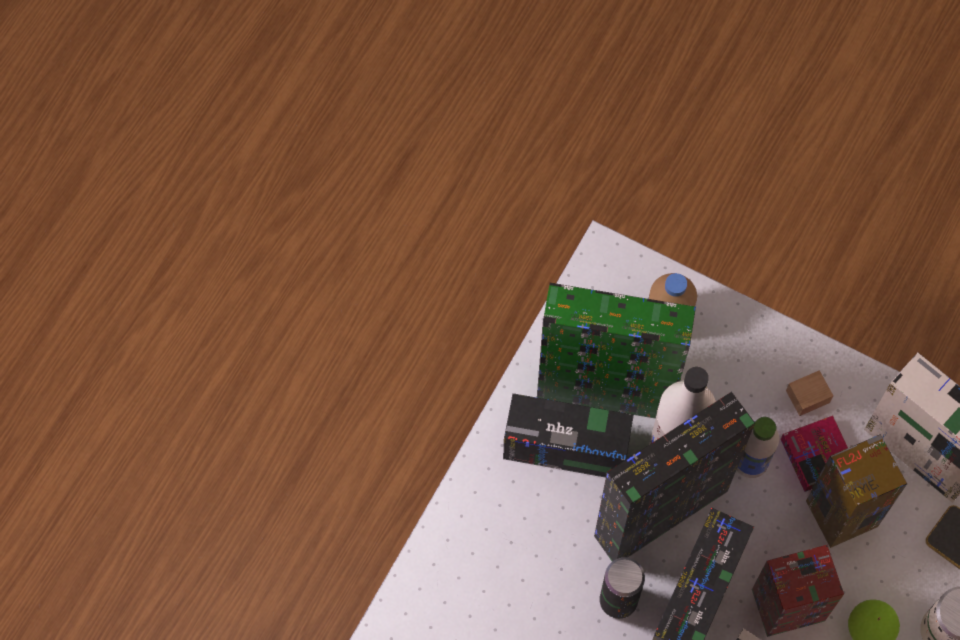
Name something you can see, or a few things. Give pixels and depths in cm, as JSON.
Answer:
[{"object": "bottle", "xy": [759, 448], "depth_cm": 268.4}, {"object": "box", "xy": [566, 435], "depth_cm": 271.4}]

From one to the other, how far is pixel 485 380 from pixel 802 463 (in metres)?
1.09

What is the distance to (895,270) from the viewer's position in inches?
151.32

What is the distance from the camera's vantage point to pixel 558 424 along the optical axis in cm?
272.0

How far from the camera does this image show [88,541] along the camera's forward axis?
3.64 metres

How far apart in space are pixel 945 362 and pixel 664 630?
1.53 m

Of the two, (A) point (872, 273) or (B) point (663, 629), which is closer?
(B) point (663, 629)

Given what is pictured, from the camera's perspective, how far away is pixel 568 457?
273.7 cm

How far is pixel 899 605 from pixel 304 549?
1283 millimetres

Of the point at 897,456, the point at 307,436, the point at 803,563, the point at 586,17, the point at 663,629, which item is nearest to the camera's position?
the point at 663,629

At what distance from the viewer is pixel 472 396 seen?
3.75 m

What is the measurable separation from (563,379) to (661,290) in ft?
0.61

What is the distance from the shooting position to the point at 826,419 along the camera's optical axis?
2795mm

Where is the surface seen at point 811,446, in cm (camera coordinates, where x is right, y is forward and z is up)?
(46.5, 278.0, -17.8)

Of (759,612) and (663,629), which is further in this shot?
(759,612)

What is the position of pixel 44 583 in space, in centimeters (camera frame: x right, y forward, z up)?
(-79.5, 361.4, -48.1)

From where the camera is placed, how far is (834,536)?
8.892 ft

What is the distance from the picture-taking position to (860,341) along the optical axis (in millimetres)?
3789
